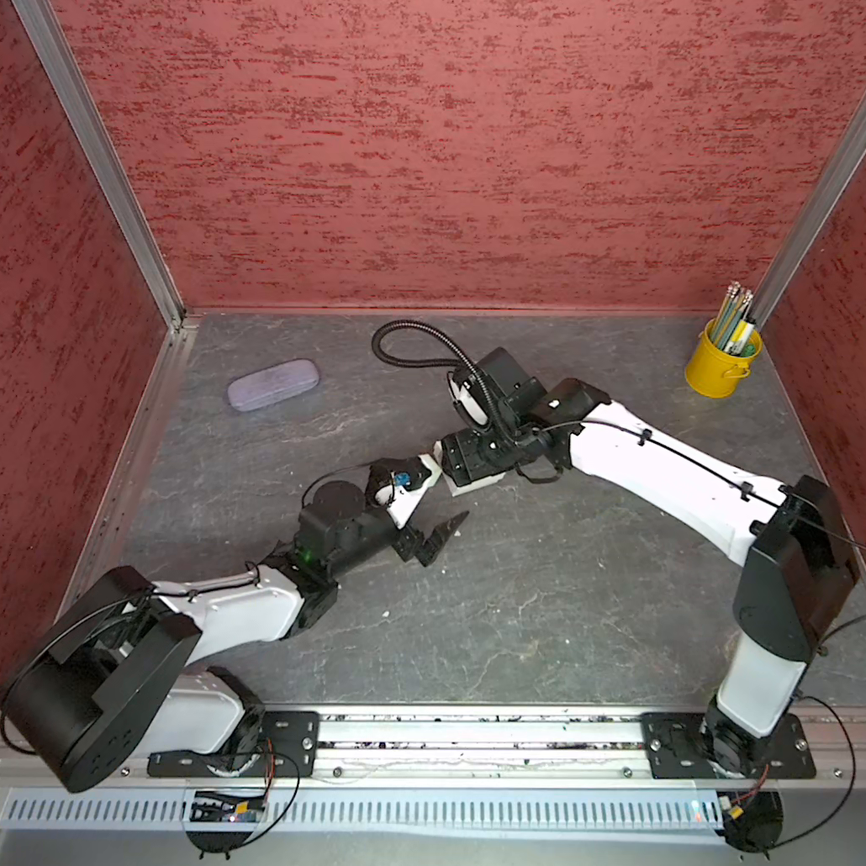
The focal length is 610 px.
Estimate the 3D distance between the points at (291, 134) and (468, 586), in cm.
74.6
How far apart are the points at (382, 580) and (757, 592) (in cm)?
54.5
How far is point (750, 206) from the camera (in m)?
1.077
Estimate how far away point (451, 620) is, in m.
0.858
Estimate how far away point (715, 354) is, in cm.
104.4
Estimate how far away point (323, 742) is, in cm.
76.8
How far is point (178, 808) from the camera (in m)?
0.718
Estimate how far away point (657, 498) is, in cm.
54.5
